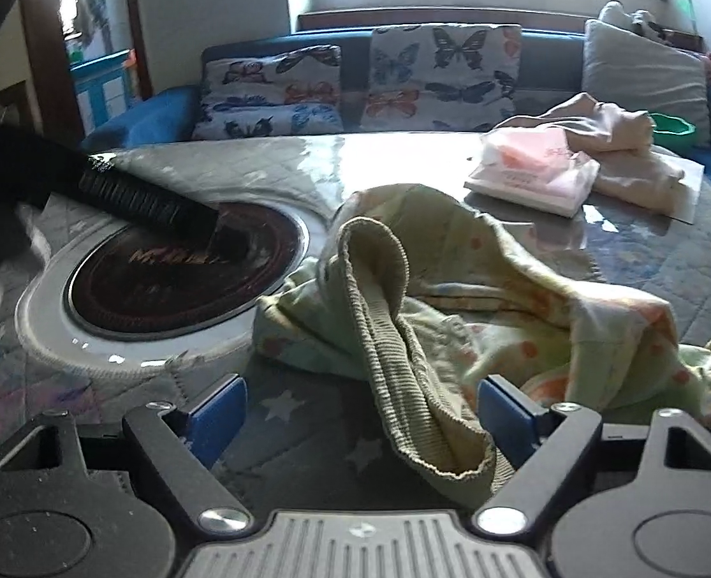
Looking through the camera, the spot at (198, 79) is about 1.6 m away.
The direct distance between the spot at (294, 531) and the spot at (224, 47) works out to 1.7 m.
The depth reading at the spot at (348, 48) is 1.4 m.
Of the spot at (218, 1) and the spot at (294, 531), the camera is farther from the spot at (218, 1).
